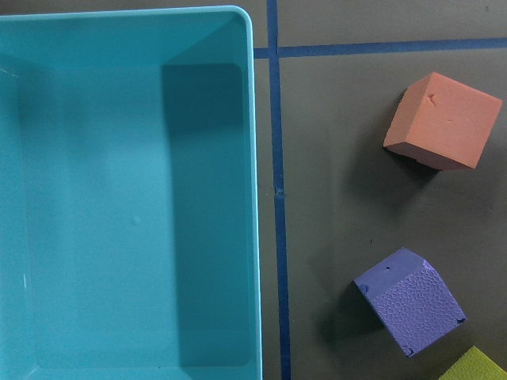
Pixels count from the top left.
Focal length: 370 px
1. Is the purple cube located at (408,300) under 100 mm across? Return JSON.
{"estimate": true}
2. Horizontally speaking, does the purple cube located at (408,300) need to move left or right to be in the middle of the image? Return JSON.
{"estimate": "left"}
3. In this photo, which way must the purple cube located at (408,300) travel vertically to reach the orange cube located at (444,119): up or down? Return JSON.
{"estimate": "up"}
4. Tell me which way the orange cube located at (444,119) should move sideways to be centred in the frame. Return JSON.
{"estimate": "left"}
